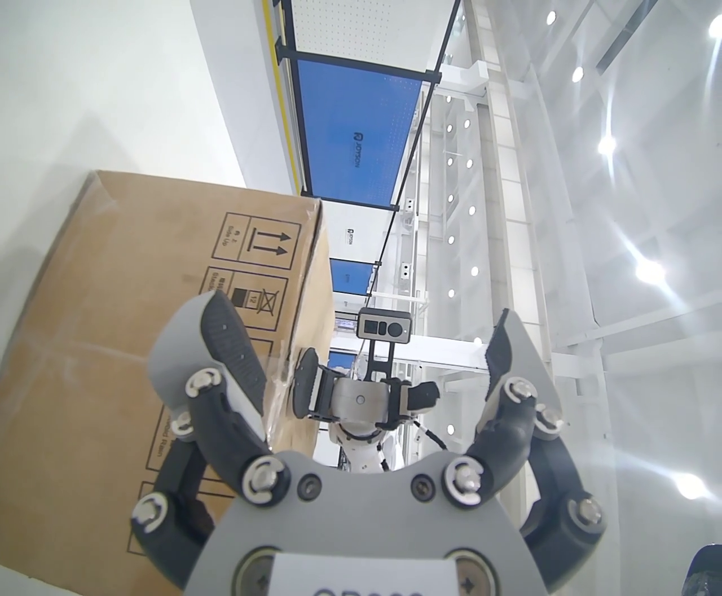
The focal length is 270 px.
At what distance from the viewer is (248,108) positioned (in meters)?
1.573

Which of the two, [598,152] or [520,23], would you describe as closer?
[598,152]

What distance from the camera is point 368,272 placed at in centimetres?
432.0

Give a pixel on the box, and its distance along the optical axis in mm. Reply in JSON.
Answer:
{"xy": [124, 294], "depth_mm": 147}

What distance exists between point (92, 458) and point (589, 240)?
18.100ft

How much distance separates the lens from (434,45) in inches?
65.28

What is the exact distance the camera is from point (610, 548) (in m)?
3.075

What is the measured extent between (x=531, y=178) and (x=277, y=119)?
5.153 metres

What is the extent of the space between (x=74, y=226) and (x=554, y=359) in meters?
5.718

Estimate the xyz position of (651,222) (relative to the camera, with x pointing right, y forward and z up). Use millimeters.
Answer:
(3599, 3155, 958)

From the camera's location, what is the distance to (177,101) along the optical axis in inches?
9.44

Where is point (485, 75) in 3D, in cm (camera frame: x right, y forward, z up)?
(252.1, 552.9, 477.9)

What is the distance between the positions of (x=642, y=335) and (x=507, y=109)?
5.102 metres

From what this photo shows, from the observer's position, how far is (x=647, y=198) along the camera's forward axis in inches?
125.93

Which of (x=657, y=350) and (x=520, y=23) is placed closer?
(x=657, y=350)

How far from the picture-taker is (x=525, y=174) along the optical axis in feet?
17.314

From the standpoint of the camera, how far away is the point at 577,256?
4.347 metres
